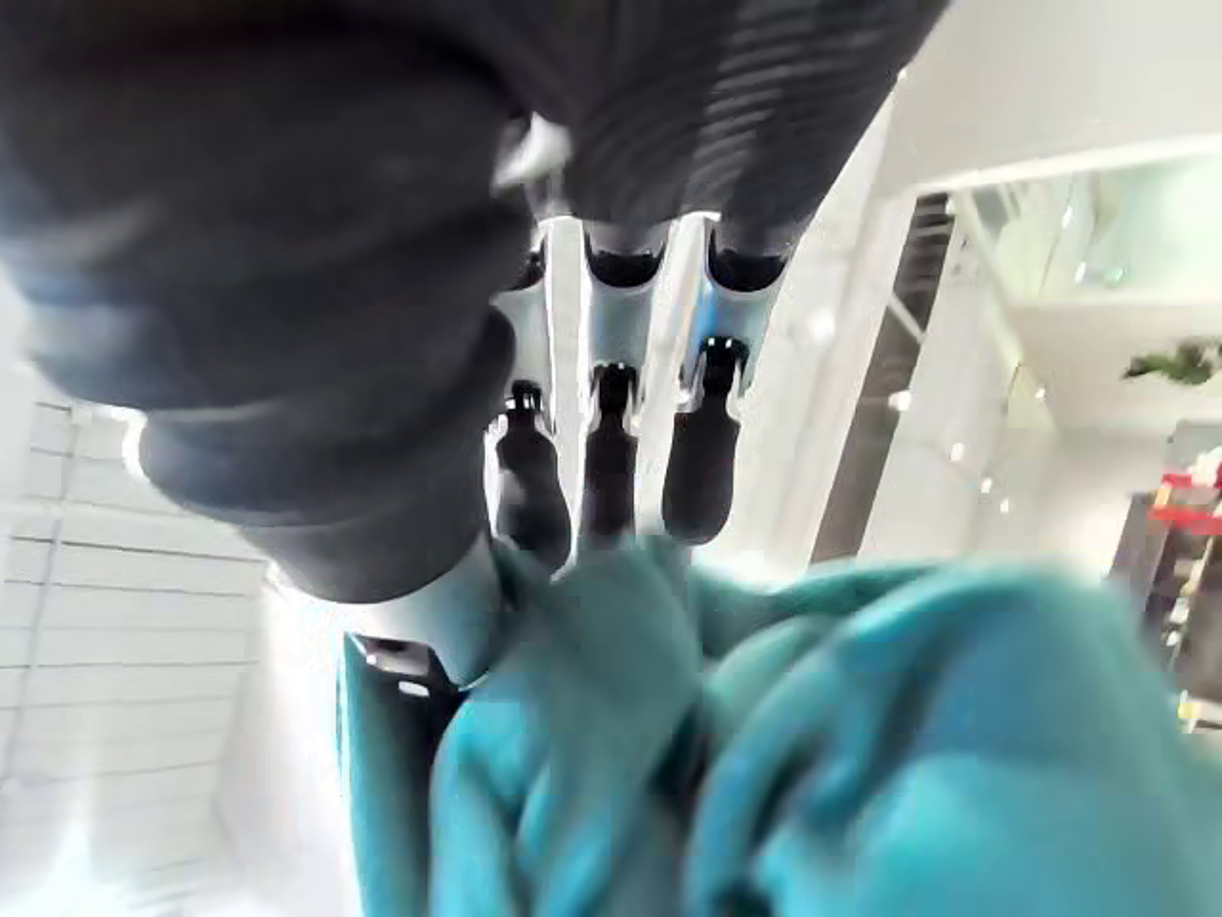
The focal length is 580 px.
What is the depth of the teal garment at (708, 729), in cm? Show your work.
Actual size ≈ 12.5 cm
Edges: (344, 729), (1177, 729)
Apparent size = 1177 - 344 = 833 px
Distance from the camera = focal length · actual size / apparent size = 580 · 12.5 / 833 = 8.7 cm
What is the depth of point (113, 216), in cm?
4.1
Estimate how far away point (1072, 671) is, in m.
0.080
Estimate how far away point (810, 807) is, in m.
0.084
